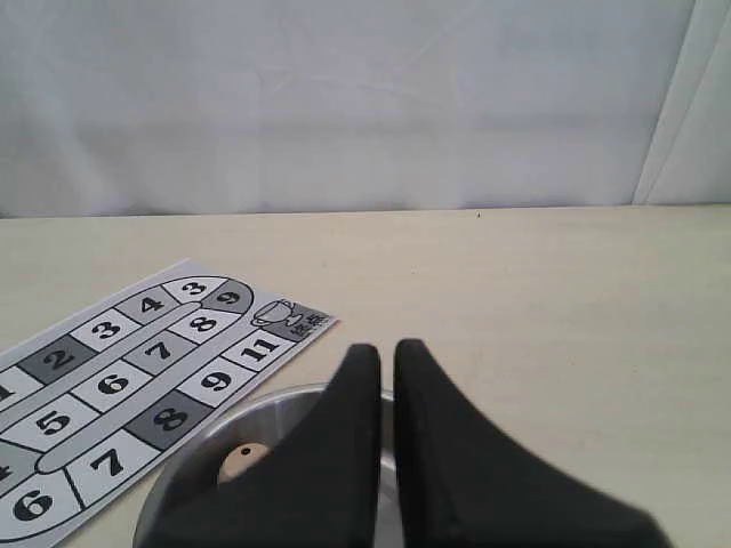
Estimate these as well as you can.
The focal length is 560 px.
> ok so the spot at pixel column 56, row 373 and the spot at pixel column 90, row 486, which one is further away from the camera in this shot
The spot at pixel column 56, row 373.
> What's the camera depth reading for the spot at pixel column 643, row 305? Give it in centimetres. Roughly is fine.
51 centimetres.
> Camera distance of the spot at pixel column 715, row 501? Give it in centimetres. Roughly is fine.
33 centimetres.
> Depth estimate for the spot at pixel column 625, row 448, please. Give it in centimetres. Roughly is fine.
37 centimetres.
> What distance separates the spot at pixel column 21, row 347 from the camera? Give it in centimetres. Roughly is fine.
48 centimetres.
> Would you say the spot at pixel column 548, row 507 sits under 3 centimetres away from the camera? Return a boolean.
False
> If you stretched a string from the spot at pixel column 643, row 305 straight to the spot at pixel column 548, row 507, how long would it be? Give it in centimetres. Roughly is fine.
51 centimetres.
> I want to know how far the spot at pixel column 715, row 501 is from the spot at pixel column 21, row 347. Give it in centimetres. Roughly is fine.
52 centimetres.
